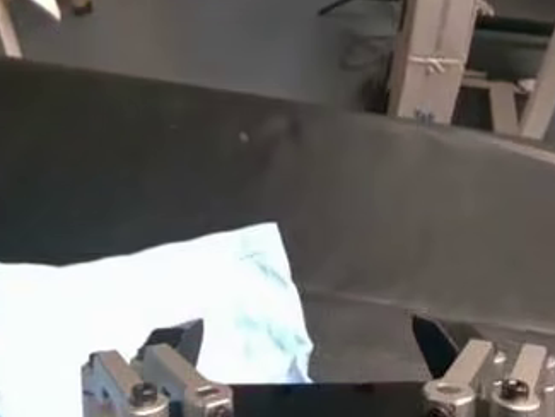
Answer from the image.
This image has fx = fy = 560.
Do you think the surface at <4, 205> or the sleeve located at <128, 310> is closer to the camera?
The sleeve located at <128, 310> sits closer.
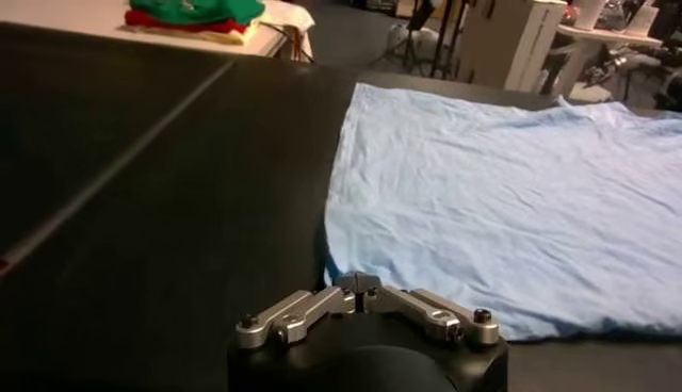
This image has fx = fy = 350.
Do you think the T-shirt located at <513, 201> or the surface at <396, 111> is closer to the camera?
The T-shirt located at <513, 201> sits closer.
